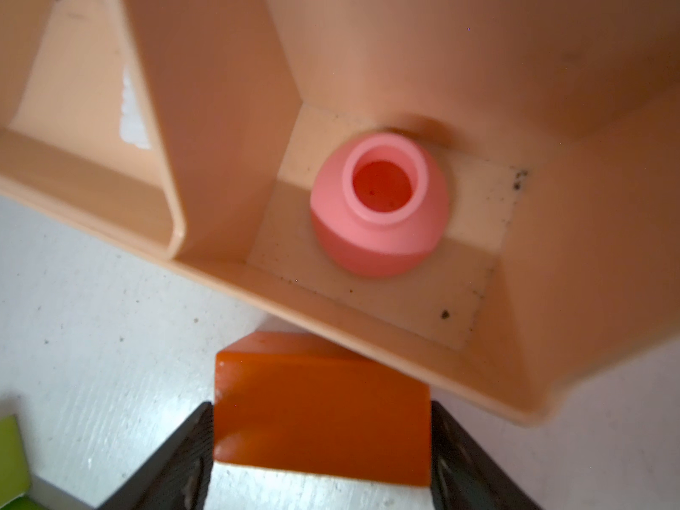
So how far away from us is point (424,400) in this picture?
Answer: 7.5 centimeters.
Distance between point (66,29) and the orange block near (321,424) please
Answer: 14.4 centimeters.
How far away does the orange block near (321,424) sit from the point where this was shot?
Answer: 7.5 centimeters.
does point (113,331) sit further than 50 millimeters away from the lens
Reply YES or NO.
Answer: YES.
